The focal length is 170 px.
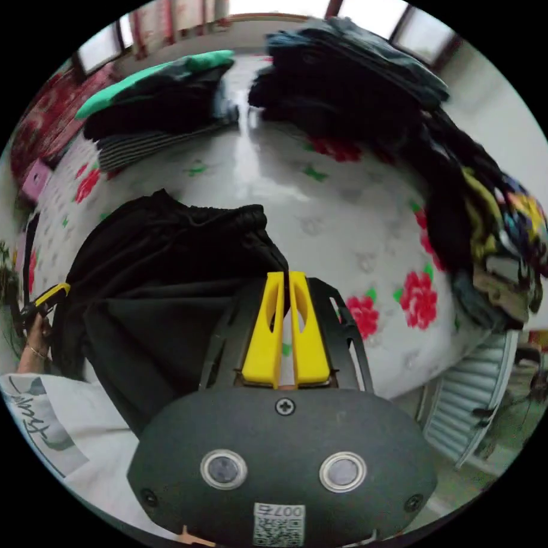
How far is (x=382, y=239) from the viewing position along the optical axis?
37.7 cm

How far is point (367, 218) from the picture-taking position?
38.4 cm

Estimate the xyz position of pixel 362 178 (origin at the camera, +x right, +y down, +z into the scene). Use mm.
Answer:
(255, -277, 408)

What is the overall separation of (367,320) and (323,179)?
36.5 cm

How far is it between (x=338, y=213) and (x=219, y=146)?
0.391 metres

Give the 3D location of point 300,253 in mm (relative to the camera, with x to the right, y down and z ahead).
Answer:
(55, -42, 353)

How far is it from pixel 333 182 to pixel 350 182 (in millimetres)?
53

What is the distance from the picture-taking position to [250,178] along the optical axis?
15.07 inches

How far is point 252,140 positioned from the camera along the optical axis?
0.410 meters

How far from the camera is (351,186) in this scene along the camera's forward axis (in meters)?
0.399

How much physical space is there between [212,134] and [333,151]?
0.381 m

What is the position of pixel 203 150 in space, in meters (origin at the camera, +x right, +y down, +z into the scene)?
(-0.209, -0.363, 0.397)

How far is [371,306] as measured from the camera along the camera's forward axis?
34.7cm

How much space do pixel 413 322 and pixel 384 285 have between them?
14.3cm

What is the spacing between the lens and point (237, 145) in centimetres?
40.3

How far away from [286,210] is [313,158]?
20.4 centimetres

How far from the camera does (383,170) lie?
1.391 ft

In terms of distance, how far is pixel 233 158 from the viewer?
0.394 metres
